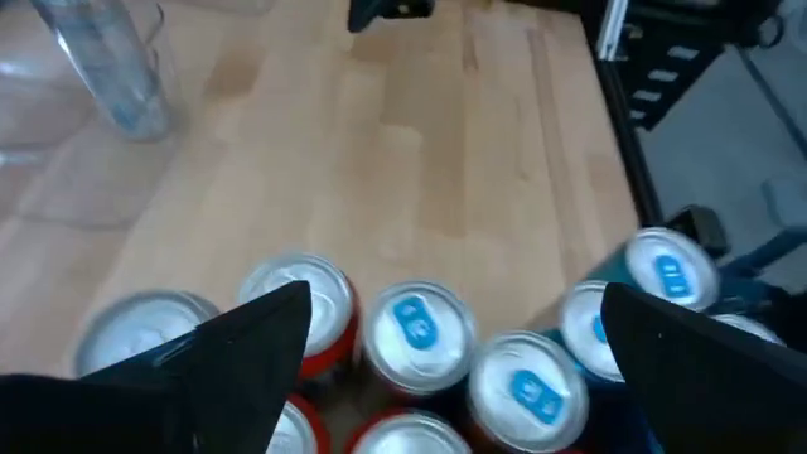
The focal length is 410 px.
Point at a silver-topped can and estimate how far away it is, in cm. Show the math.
Position in the image: (660, 262)
Edge pixels: (617, 250), (719, 281)
Span in the image = √((719 − 617)² + (281 − 250)²) = 107 px
Actual span ≈ 5.7 cm
Depth = focal length × actual span ÷ span in the image = 410 × 5.7 ÷ 107 = 21.8 cm
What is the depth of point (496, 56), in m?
0.55
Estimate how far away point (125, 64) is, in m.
0.32
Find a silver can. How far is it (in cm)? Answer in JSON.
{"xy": [407, 433], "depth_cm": 17.4}
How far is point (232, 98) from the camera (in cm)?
42.9
